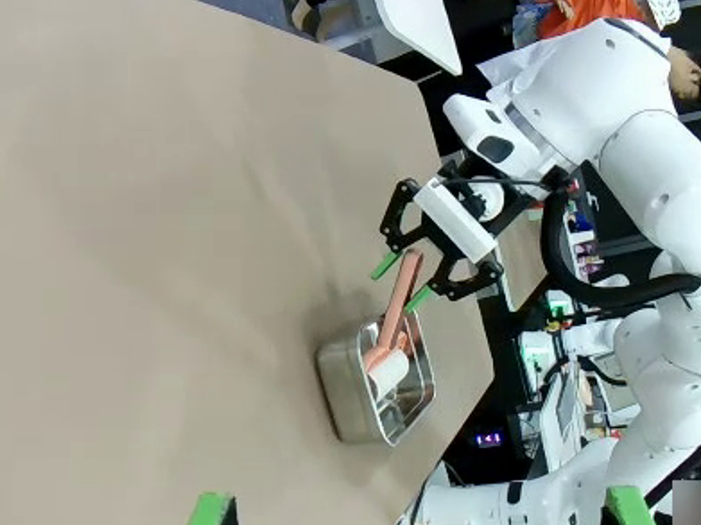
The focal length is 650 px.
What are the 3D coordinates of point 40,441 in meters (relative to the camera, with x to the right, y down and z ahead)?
(-0.181, 0.099, 0.338)

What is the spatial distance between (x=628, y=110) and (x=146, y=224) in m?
0.413

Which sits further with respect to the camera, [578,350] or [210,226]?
[578,350]

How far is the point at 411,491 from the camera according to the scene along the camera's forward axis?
29.86 inches

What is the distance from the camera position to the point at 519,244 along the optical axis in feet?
7.854

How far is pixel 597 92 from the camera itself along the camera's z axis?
1.721ft

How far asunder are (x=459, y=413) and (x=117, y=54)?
0.743 metres

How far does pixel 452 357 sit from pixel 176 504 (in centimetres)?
66.5

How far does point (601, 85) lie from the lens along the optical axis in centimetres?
52.3

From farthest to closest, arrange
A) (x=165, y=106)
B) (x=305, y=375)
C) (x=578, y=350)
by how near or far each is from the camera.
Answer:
(x=578, y=350) → (x=305, y=375) → (x=165, y=106)

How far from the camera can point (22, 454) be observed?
0.324m

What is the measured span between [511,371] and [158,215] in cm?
181.1

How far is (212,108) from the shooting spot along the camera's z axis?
1.903 feet

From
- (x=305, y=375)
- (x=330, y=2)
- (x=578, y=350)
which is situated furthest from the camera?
(x=330, y=2)

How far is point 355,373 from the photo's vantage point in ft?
2.003

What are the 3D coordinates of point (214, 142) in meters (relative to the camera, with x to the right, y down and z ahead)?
(-0.123, -0.108, 0.572)

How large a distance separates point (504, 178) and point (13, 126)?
0.388 m

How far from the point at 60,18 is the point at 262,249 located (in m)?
0.281

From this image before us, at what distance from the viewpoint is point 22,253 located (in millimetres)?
361

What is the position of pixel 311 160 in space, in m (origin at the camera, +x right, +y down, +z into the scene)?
(-0.046, -0.117, 0.738)

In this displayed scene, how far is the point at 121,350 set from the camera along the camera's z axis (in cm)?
41.7

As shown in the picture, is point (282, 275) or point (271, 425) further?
point (282, 275)

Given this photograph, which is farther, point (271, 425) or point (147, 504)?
point (271, 425)
